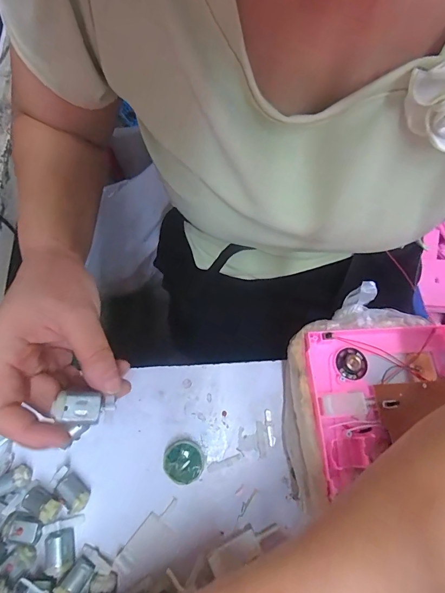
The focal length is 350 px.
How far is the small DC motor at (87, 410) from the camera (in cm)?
21.1
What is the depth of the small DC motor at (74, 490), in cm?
28.8
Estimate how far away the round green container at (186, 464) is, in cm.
29.9
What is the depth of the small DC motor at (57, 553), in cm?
27.1
